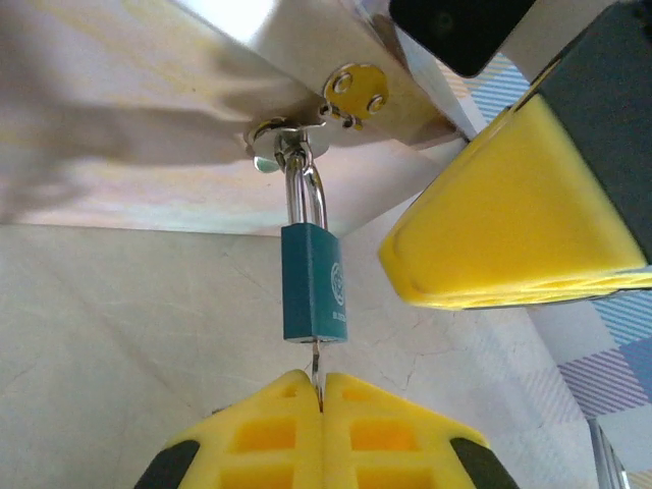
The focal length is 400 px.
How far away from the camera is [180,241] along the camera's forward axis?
0.131 m

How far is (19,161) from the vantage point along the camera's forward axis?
0.250 ft

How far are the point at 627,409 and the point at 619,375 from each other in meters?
0.050

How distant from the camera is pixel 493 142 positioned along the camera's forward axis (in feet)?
0.236

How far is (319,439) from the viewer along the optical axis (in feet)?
0.210

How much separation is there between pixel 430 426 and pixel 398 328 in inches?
6.32

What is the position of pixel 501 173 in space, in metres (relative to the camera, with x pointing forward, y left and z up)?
(0.071, -0.032, 0.013)

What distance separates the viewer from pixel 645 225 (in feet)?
0.208

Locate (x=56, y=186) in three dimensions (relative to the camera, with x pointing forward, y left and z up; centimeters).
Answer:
(8.8, 5.8, 1.3)

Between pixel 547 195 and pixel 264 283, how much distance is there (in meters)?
0.108

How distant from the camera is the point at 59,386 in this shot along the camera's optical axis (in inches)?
3.38

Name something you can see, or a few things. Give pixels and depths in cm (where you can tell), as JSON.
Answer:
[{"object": "key", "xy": [318, 368]}, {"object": "blue padlock", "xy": [313, 284], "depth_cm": 8.6}]

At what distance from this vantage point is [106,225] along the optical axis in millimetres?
112

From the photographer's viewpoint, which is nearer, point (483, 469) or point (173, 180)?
point (483, 469)

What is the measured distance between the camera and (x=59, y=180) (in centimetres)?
8.6

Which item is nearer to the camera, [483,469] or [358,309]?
[483,469]

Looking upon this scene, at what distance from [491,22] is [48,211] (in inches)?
5.49

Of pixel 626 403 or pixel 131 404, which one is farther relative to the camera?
pixel 626 403
